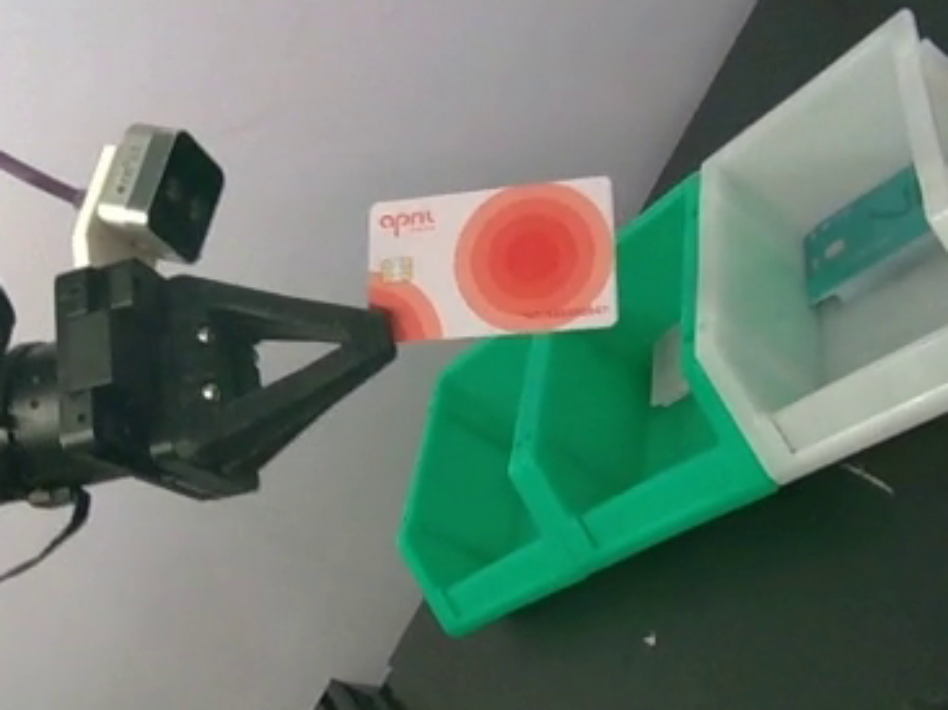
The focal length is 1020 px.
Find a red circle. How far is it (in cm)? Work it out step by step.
Pixel: (534, 247)
Edges: (457, 257), (609, 257)
Apparent size = 609 − 457 = 152 px
Physical size ≈ 5.0 cm
Distance = focal length × physical size / apparent size = 1020 × 5.0 / 152 = 33.6 cm
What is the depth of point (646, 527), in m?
0.492
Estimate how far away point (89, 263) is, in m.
0.369
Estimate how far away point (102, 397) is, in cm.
32.7
